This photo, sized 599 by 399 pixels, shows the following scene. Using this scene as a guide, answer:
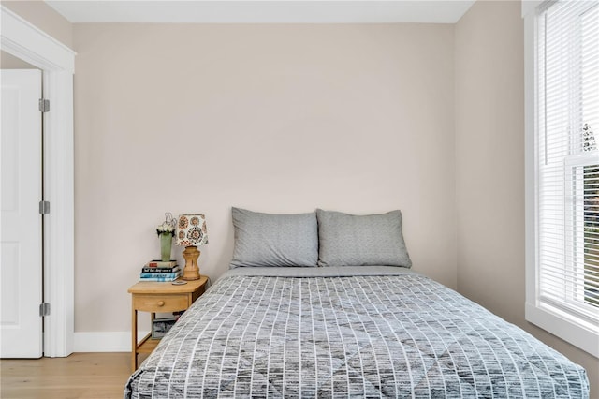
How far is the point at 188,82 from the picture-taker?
10.6 feet

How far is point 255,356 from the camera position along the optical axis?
1352 millimetres

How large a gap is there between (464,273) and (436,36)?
183 cm

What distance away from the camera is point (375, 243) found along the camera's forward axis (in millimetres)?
2951

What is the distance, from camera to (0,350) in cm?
304

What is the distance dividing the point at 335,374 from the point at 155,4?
2.76 metres

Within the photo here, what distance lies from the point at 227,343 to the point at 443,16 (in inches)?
113

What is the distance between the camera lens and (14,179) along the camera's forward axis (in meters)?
3.05

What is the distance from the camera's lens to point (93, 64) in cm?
322

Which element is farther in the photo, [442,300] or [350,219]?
[350,219]

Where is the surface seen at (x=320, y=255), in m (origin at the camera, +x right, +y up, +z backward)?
(0.15, -0.39, -2.99)

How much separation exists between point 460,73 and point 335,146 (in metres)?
1.09

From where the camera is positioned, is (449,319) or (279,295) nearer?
(449,319)

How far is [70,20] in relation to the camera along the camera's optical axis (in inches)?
125

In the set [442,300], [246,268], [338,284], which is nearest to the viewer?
[442,300]

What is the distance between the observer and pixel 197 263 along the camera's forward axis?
3.13 m

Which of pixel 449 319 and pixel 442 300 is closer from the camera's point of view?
pixel 449 319

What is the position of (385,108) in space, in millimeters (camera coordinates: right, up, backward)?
(663, 707, -3262)

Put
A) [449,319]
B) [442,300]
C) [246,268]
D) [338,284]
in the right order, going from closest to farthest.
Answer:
[449,319] < [442,300] < [338,284] < [246,268]

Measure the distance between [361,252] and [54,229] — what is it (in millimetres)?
2229

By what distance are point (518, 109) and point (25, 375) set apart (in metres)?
3.50

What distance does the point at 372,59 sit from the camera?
327cm

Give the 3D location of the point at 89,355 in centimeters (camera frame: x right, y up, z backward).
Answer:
(-156, -116, -313)
